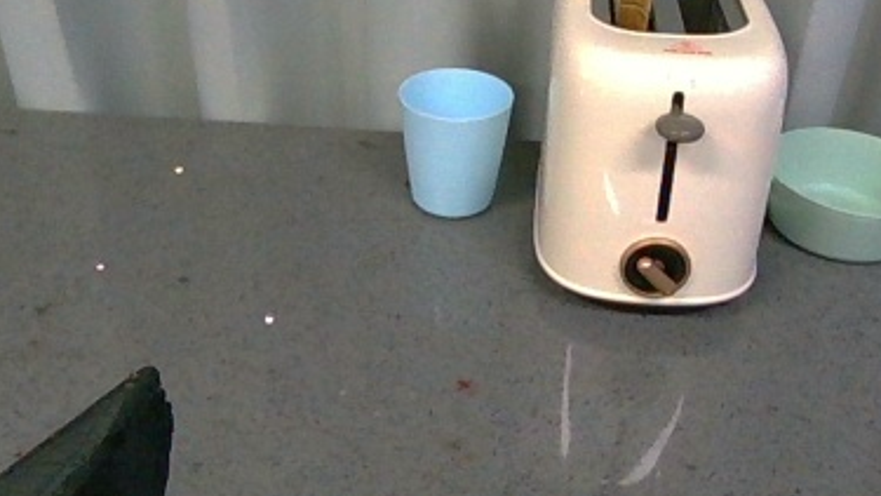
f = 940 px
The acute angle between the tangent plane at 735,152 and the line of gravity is 0°.
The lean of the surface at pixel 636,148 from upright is 1°.
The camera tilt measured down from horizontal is 34°.
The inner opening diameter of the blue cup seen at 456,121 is 0.071 m.
